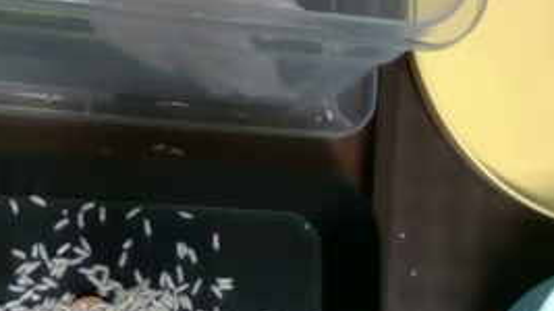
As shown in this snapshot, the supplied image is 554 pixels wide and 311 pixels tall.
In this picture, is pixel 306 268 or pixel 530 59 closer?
pixel 306 268

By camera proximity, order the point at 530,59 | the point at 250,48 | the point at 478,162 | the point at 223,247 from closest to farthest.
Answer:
the point at 250,48
the point at 223,247
the point at 478,162
the point at 530,59

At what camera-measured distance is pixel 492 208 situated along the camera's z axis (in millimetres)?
310

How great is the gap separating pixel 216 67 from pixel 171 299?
0.305ft

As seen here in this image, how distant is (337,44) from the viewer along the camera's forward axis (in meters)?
0.206

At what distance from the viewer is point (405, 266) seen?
293mm

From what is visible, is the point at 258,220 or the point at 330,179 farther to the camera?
the point at 258,220

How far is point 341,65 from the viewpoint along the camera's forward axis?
0.247 m

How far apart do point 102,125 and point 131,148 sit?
0.59 inches

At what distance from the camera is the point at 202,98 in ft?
0.919

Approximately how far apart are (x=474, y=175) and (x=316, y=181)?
0.091 m

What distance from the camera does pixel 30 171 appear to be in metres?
0.251

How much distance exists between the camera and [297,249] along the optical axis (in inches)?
11.16

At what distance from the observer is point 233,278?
0.897 feet

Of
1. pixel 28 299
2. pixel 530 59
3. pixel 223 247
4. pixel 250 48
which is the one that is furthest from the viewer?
pixel 530 59

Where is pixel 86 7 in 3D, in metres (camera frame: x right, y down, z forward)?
(-0.051, -0.039, 0.181)

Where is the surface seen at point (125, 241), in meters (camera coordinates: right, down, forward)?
(-0.061, 0.035, 0.266)

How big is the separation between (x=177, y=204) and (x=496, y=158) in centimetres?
14.5

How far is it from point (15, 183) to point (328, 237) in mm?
128

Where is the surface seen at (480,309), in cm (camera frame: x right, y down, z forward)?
(8.9, 6.8, 29.7)

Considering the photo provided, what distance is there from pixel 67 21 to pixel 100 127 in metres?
0.078

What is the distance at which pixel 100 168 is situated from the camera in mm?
255
